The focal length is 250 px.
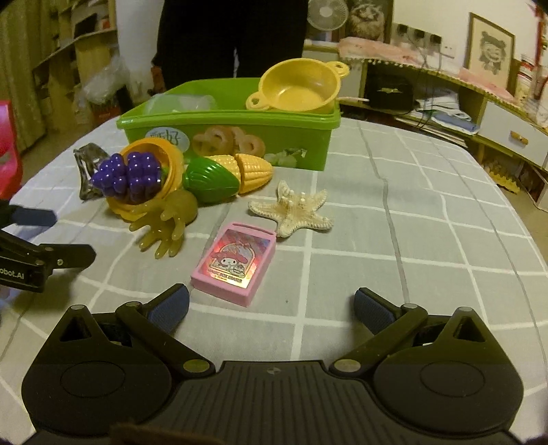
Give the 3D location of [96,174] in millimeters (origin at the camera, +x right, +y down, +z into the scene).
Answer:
(-149, -48, 174)

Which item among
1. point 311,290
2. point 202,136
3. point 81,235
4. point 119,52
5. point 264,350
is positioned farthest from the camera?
point 119,52

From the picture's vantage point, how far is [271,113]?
211 millimetres

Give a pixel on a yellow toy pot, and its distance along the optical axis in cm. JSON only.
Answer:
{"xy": [298, 86], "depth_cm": 24.7}

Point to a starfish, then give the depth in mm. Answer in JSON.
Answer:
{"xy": [295, 209], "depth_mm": 196}

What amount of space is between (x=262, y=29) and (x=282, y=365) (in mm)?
679

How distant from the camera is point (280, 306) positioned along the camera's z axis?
5.76 inches

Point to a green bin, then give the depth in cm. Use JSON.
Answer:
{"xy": [226, 137], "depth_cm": 23.7}

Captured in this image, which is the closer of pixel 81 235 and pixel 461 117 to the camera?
pixel 81 235

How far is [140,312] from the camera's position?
8.6 centimetres

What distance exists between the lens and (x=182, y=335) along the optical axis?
130mm

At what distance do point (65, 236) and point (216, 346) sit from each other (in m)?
0.194

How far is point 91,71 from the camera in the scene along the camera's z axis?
113.3 cm

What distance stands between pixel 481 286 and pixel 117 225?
0.315 m

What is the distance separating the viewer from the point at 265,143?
235mm

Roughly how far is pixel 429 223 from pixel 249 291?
0.576 ft

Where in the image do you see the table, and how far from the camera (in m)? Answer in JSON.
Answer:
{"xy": [411, 240], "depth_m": 0.188}

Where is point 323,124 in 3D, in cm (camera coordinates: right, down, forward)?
(4.3, -9.2, 20.5)

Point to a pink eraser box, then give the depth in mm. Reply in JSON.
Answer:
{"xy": [236, 264], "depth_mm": 153}

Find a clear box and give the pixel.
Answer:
[182, 103]

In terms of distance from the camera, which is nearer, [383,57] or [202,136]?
[202,136]

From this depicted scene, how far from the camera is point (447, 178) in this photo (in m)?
0.269

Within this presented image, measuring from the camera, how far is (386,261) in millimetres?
172
